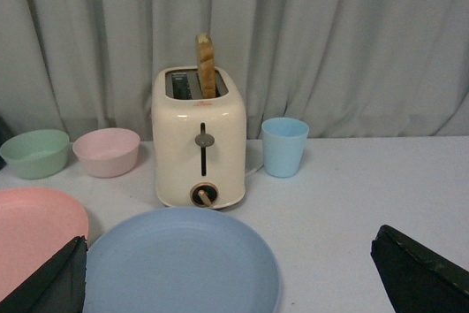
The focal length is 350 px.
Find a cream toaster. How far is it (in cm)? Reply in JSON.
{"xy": [199, 131], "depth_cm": 45.0}
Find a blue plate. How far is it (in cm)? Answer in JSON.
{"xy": [183, 279], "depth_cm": 41.3}
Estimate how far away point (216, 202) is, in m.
0.507
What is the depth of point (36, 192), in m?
0.545
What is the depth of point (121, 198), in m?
0.566
